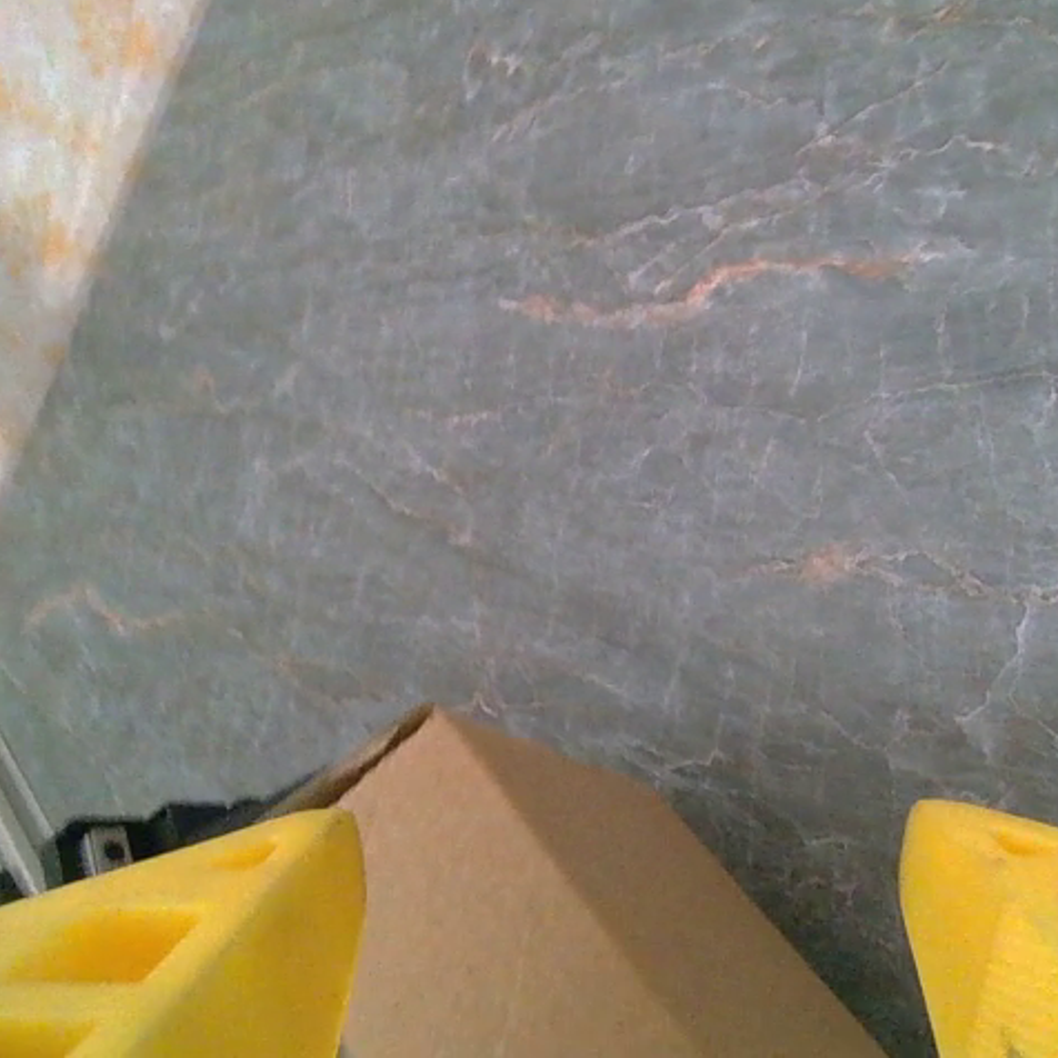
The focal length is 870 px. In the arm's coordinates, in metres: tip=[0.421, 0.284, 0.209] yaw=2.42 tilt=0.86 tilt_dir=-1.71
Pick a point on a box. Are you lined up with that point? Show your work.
Box: at (550, 903)
Spot straight below the gripper: (979, 767)
Offset right in the image ≈ -0.028 m
Offset up in the image ≈ -0.012 m
Image right, in the arm's axes = (cos(yaw), sin(yaw)) = (cos(2.42), sin(2.42)) = (-0.751, 0.661)
Image up, in the arm's axes = (-sin(yaw), cos(yaw)) = (-0.661, -0.751)
Move = offset right × image right + offset up × image up = -0.028 × (-0.751, 0.661) + (-0.012) × (-0.661, -0.751) = (0.029, -0.009) m
Goal = tip + move = (0.421, 0.284) + (0.029, -0.009) = (0.450, 0.275) m
Length of the move = √(0.029² + (-0.009)²) = 0.030 m
Lined up (within 0.02 m)? 0.030 ≥ 0.02, so no
